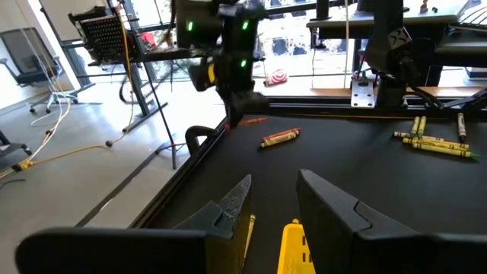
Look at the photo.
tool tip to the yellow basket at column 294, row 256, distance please 208 mm
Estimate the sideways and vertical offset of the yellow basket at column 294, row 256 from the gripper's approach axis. right 45 mm, down 164 mm
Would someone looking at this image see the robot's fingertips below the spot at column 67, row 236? no
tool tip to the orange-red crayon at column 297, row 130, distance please 439 mm
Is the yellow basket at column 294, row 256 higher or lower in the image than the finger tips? lower
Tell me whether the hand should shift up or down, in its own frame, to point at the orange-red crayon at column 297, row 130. down
